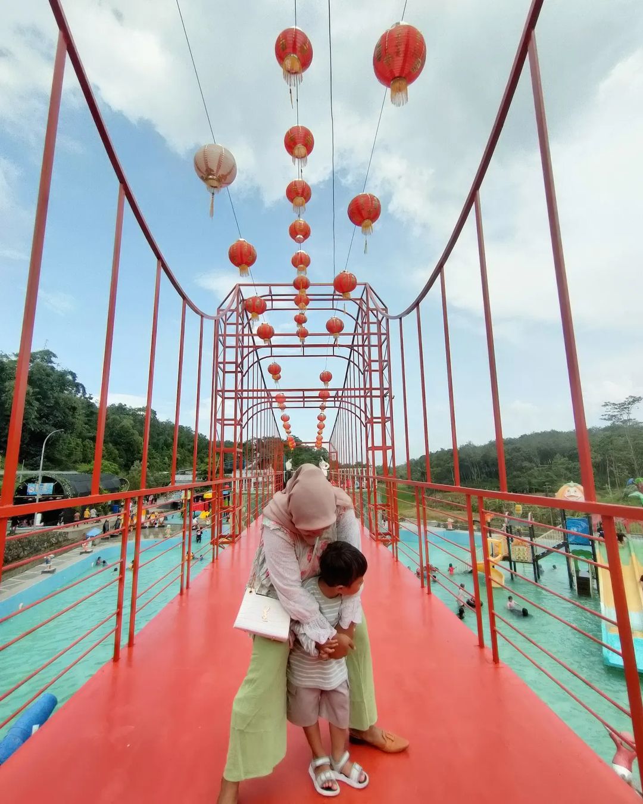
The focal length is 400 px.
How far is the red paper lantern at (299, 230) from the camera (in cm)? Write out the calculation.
Edge pixels: (291, 222), (307, 239)
Real size ≈ 26.9 cm
Size in pixels = √((307 - 291)² + (239 - 222)²) = 23 px
Distance from the camera = focal length · real size / size in pixels = 400 · 26.9 / 23 = 467.8 cm
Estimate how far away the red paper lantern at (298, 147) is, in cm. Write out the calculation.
Edge pixels: (299, 125), (300, 164)
Real size ≈ 36.4 cm
Size in pixels = √((300 - 299)² + (164 - 125)²) = 39 px
Distance from the camera = focal length · real size / size in pixels = 400 · 36.4 / 39 = 373.3 cm
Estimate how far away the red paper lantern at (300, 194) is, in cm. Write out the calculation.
Edge pixels: (298, 179), (298, 214)
Real size ≈ 37.6 cm
Size in pixels = 214 - 179 = 35 px
Distance from the camera = focal length · real size / size in pixels = 400 · 37.6 / 35 = 429.7 cm
